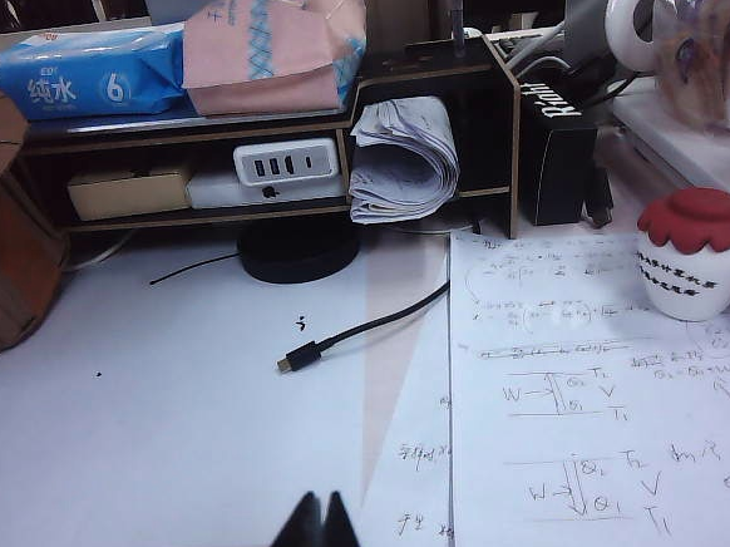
1. Depth to the surface at <210, 302>, please. (in metres)
0.424 m
2. How much distance separates the camera from the surface at <472, 177>? (in metres)
0.454 m
3. Need to know if the surface at <173, 133> is further from the camera than the surface at <685, 486>. (yes/no)
Yes
4. How far off is the surface at <127, 400> from whoever took this picture? (in metres)
0.342 m
